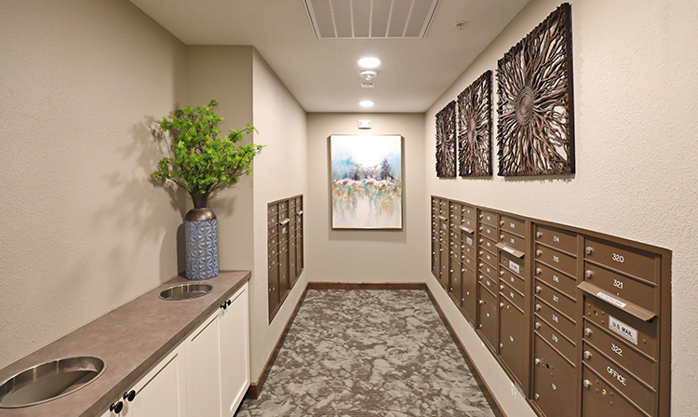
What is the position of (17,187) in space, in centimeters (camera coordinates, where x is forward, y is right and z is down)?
(127, -114, -7)

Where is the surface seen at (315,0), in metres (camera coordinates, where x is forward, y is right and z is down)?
(1.78, -0.16, -1.01)

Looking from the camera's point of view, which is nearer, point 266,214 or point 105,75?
point 105,75

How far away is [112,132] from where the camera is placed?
1747mm

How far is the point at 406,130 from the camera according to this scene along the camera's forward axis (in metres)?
4.84

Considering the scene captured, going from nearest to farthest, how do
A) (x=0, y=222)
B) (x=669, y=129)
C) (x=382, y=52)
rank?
(x=669, y=129)
(x=0, y=222)
(x=382, y=52)

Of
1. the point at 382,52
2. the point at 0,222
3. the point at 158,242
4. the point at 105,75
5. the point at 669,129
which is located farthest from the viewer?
the point at 382,52

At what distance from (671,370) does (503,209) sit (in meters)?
1.26

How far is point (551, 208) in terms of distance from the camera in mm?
1612

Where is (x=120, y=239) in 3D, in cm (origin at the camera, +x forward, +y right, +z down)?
(180, -112, 15)

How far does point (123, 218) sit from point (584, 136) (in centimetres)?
207

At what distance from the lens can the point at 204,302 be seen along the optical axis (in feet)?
5.94

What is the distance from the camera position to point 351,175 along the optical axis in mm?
4867

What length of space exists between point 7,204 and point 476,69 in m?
2.67

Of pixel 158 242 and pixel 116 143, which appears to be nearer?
pixel 116 143

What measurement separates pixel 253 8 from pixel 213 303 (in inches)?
59.6

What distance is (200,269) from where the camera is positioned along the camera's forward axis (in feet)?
7.15

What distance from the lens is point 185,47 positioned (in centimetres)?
239

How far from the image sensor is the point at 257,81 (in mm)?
2488

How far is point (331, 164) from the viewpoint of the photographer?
16.0 ft

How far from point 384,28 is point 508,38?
2.26 feet

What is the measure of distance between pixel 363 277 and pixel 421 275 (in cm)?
78

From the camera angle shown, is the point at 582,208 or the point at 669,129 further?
the point at 582,208
